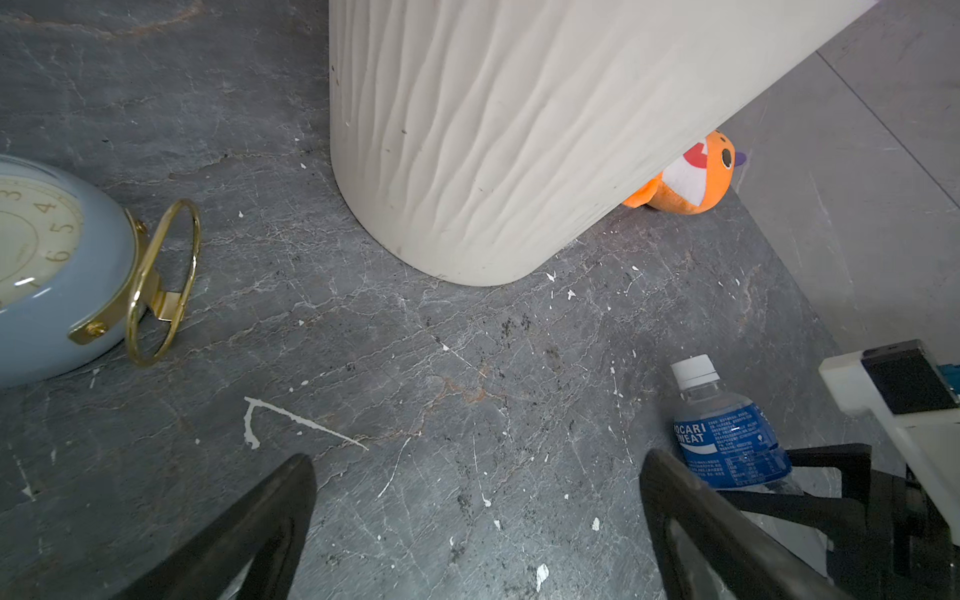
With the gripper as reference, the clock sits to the left.
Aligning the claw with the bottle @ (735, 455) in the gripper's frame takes 0.199 m right and 0.138 m down.
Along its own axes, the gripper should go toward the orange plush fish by 0.242 m right and 0.013 m up.
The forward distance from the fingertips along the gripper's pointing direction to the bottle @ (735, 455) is 0.112 m.
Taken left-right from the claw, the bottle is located 0.199 m right.
